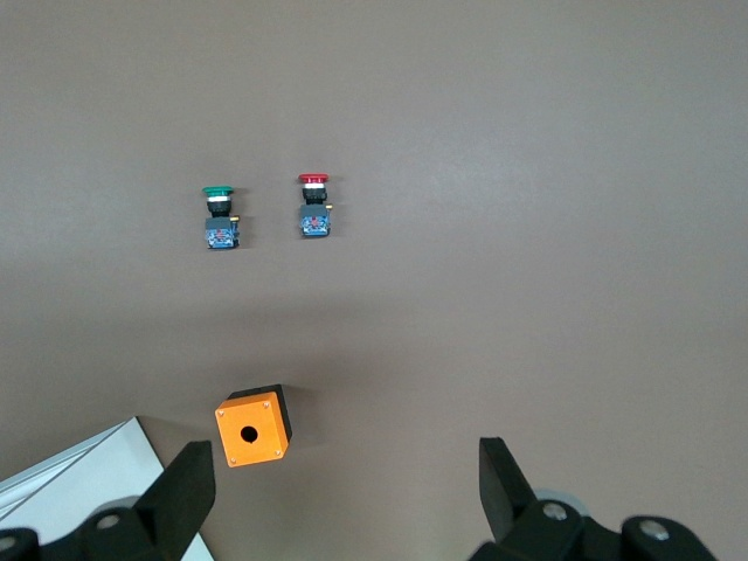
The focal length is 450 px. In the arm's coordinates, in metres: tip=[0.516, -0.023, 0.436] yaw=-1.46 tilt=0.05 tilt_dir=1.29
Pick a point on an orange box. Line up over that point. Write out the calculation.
Orange box: pixel (253, 417)
Where the gripper would land: (380, 294)
Gap right in the image ~ -0.160 m
Gap up in the image ~ -0.146 m
Image right, in the arm's axes = (cos(yaw), sin(yaw)) = (cos(-1.46), sin(-1.46)) = (0.111, -0.994)
Image up, in the arm's axes = (-sin(yaw), cos(yaw)) = (0.994, 0.111)
Move = gap right * image right + gap up * image up = -0.160 * (0.111, -0.994) + (-0.146) * (0.994, 0.111) = (-0.163, 0.143) m
New position = tip + move = (0.516, -0.023) + (-0.163, 0.143) = (0.353, 0.120) m
Length of the move = sqrt((-0.163)**2 + 0.143**2) = 0.217 m
Lined up before moving (within 0.02 m)? 0.217 >= 0.02, so no
